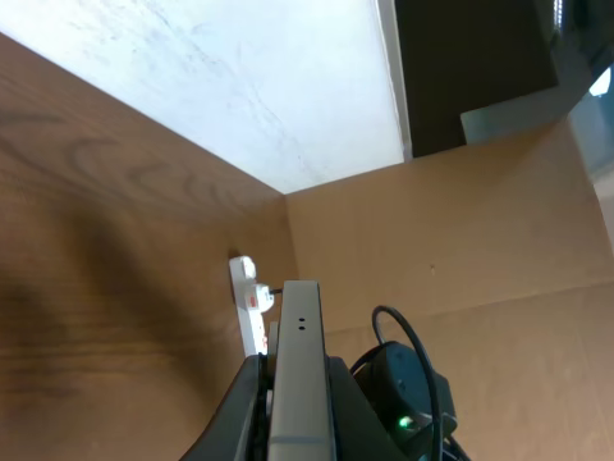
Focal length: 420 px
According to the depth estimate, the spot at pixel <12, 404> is thirteen inches from the camera.
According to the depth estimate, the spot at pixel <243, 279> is thirty inches from the camera.
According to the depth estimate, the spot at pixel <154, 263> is twenty-two inches from the camera.
